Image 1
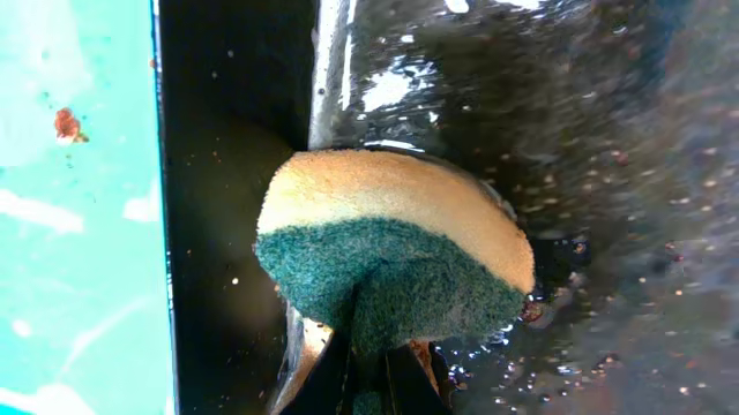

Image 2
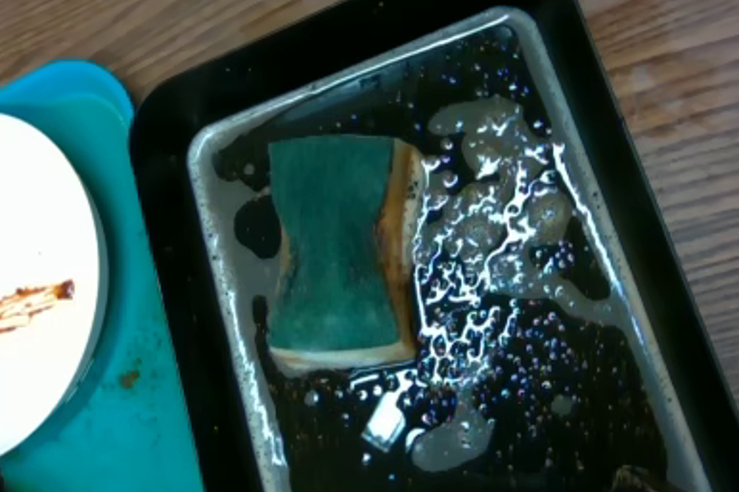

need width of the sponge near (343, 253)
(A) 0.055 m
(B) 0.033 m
A

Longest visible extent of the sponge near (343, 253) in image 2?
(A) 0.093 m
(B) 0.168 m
A

